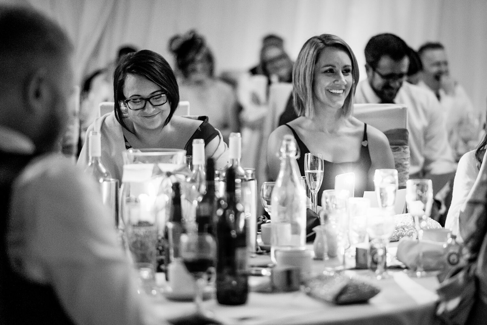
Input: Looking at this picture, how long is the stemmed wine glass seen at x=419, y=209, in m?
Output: about 0.234 m
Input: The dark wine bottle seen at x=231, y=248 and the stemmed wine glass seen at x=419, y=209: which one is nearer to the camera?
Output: the dark wine bottle
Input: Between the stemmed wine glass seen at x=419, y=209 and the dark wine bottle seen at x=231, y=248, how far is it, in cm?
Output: about 55.8 cm
